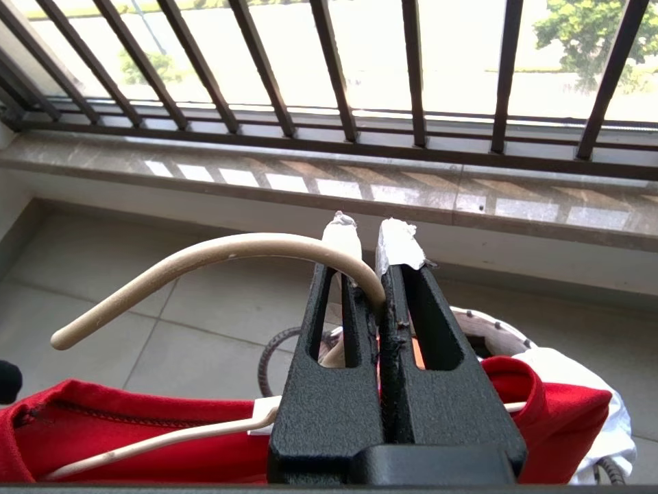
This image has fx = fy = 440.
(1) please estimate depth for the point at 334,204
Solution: ~0.903m
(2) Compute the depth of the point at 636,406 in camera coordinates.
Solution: ~0.812m
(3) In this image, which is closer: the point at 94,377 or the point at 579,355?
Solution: the point at 579,355
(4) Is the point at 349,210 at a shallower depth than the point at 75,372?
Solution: yes
